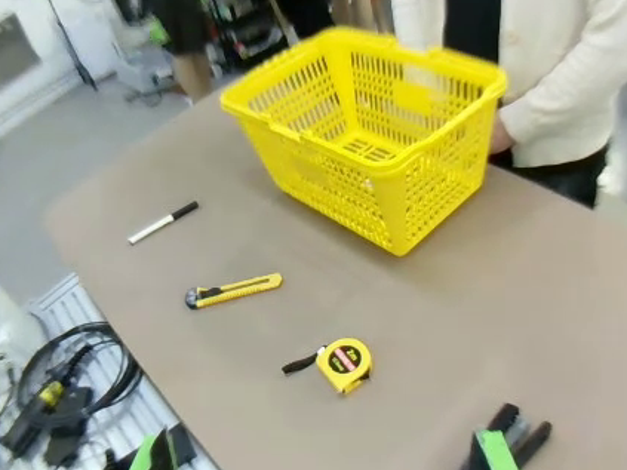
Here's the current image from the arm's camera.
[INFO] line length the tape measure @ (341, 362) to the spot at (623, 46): 560 mm
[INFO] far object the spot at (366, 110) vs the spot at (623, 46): The spot at (366, 110)
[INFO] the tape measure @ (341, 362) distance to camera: 608 mm
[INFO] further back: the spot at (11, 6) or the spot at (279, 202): The spot at (11, 6)
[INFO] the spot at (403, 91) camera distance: 810 mm
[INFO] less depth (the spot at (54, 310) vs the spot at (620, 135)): The spot at (54, 310)
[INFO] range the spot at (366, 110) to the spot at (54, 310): 751 mm
